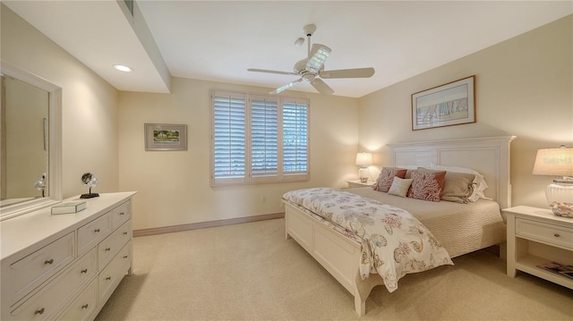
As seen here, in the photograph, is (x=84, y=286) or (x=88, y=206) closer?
(x=84, y=286)

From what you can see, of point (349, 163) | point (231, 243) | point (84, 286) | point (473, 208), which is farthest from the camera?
point (349, 163)

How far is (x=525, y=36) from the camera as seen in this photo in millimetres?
2297

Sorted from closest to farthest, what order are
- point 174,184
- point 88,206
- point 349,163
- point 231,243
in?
point 88,206 < point 231,243 < point 174,184 < point 349,163

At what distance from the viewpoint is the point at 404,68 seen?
3.23m

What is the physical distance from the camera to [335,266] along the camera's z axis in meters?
1.93

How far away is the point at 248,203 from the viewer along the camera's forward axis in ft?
12.8

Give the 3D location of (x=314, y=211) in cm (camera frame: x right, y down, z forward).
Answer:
(31, 57, 229)

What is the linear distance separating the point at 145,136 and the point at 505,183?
495cm

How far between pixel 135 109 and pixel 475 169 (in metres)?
4.97

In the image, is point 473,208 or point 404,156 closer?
point 473,208

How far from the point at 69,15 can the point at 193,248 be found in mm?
2633

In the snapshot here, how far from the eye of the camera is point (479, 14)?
2006mm

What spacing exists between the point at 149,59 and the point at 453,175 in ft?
12.4

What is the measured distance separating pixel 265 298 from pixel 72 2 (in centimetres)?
264

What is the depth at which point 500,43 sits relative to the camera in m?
2.49

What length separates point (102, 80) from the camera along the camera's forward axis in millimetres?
2713

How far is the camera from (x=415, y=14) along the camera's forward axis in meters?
1.99

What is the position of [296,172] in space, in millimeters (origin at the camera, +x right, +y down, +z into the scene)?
(212, 240, 4262)

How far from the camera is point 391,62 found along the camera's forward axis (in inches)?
119

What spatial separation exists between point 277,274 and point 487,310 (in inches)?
70.0

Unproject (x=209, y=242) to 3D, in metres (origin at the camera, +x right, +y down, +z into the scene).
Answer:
(-1.11, 1.19, 3.00)

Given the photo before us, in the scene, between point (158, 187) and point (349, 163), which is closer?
point (158, 187)
